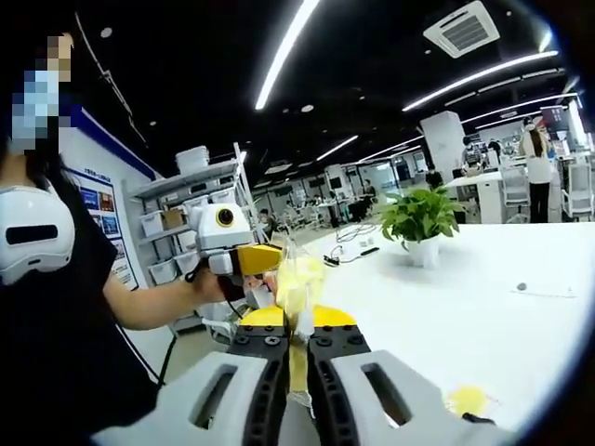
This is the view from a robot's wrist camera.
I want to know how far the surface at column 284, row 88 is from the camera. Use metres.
Close to 2.4 meters.
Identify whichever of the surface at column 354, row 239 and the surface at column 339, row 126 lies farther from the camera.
The farther one is the surface at column 339, row 126.
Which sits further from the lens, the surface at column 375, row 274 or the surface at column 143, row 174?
That would be the surface at column 143, row 174.
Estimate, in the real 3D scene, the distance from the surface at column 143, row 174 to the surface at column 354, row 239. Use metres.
Somewhere around 3.2 meters.
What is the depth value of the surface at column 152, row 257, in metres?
About 1.9 meters from the camera.
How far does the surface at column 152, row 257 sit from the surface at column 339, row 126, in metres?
Somewhere around 4.6 meters.
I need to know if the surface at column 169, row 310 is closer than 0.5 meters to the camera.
Yes
